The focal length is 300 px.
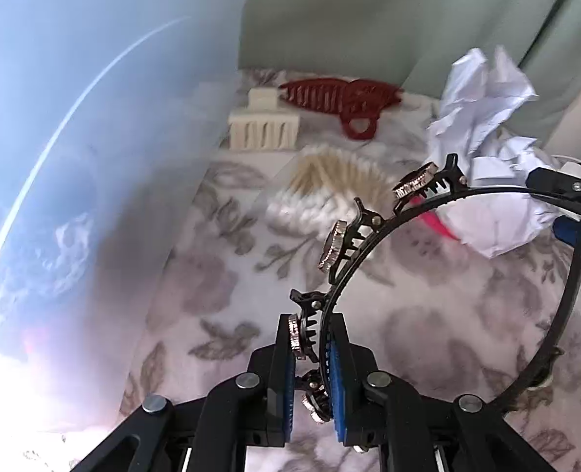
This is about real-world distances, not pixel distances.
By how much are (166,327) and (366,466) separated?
0.133 meters

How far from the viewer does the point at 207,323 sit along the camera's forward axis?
15.8cm

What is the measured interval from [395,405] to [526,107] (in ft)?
1.257

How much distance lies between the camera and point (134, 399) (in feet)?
0.424

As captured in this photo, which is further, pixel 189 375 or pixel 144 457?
pixel 189 375

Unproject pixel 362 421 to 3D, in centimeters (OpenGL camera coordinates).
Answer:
(1.7, -4.7, -6.3)

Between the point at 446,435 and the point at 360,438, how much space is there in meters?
0.022

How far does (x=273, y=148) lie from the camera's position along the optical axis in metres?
0.230

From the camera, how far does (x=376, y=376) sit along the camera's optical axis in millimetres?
73

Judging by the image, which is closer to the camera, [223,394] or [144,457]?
[144,457]

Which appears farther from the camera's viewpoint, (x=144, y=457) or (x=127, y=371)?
(x=127, y=371)

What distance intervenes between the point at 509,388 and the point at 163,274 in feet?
0.776

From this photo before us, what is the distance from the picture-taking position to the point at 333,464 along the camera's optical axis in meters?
0.117

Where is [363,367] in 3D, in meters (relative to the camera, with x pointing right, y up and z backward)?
(0.022, -0.039, -0.081)

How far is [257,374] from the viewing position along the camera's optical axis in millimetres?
80

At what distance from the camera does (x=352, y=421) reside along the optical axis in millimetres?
63

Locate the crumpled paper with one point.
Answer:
(489, 164)

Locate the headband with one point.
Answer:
(412, 208)

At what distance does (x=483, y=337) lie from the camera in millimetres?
154

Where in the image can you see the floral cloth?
(446,301)
